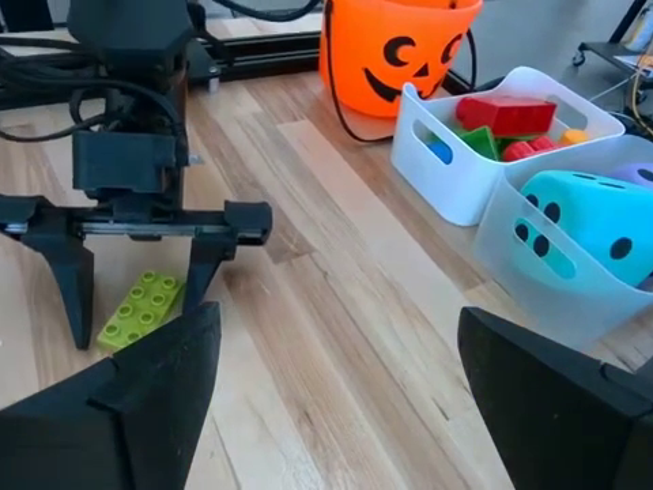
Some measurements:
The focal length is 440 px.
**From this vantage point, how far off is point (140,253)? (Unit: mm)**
341 mm

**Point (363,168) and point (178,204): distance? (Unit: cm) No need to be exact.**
23 cm

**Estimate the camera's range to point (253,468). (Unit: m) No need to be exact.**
0.25 m

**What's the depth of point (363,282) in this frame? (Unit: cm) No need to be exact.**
36 cm

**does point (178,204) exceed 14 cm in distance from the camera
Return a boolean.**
True

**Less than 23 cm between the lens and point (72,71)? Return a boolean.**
False

